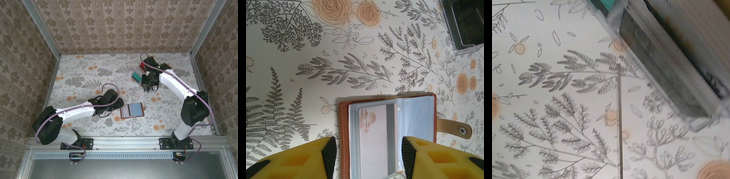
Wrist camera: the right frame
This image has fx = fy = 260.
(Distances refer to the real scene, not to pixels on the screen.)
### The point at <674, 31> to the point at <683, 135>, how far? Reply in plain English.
The estimated distance from the point at <683, 135> to the point at <674, 31> is 0.096m.

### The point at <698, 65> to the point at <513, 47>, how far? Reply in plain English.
The estimated distance from the point at <513, 47> to the point at <698, 65> is 0.161m.

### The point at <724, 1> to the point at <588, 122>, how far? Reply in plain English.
The estimated distance from the point at <588, 122> to the point at <724, 1> is 0.143m.

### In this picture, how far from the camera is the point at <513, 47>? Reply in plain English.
The depth of the point at <513, 47> is 0.234m.

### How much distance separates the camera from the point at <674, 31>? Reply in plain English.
The estimated depth of the point at <674, 31> from the camera is 0.154m.

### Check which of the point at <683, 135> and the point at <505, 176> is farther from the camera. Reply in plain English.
Of the point at <683, 135> and the point at <505, 176>, the one sitting further away is the point at <505, 176>.

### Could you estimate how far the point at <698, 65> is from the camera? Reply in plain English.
The point at <698, 65> is at a depth of 0.157m.

